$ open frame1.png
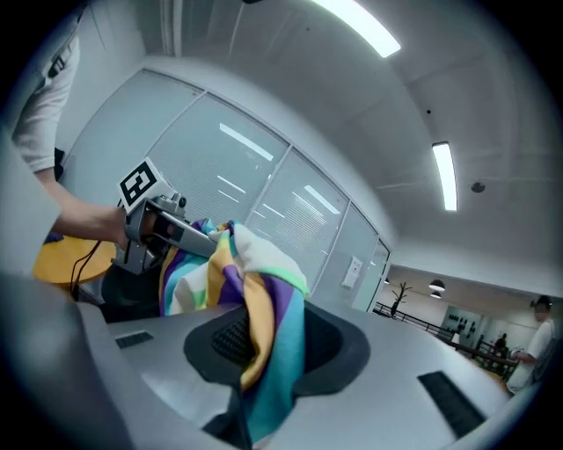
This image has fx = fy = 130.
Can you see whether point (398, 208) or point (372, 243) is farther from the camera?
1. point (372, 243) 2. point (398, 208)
2
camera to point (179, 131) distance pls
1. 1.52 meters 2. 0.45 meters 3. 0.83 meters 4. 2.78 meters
3
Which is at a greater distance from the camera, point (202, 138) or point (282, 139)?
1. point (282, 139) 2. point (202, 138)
1
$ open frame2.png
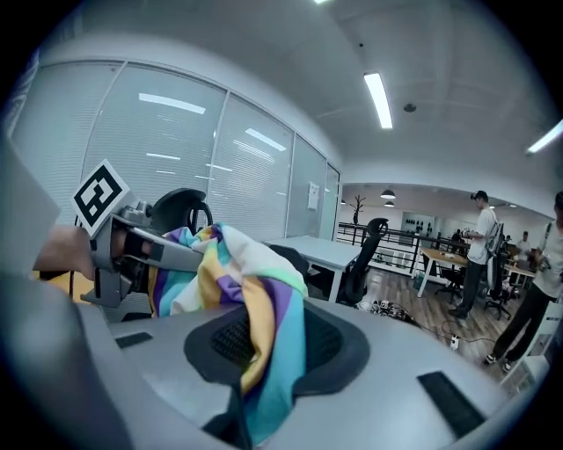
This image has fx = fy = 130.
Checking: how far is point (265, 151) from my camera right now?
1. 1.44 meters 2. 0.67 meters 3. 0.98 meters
1
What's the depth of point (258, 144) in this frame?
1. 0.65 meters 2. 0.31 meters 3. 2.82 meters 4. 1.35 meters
4
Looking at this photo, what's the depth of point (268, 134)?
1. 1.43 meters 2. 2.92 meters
1
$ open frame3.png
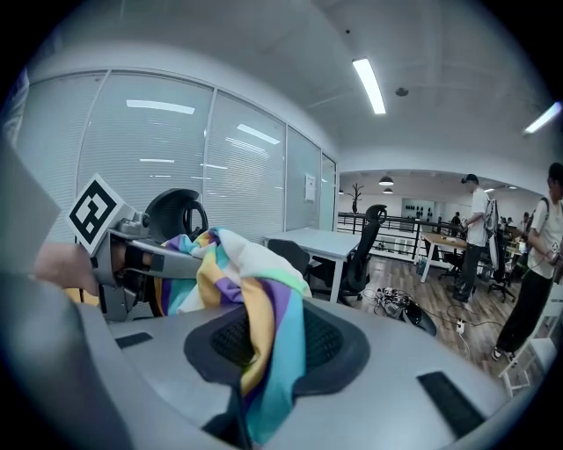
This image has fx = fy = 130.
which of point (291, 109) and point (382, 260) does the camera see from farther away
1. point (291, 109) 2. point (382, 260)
2
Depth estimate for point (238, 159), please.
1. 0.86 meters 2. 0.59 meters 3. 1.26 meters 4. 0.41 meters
3
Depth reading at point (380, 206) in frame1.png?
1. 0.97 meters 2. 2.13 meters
2
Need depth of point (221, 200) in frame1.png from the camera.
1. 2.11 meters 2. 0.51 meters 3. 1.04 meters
3
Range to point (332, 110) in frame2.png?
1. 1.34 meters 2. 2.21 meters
2
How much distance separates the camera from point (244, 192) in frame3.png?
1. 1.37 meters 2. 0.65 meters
1
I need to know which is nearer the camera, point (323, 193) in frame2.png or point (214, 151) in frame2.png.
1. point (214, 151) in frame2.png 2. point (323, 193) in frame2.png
1
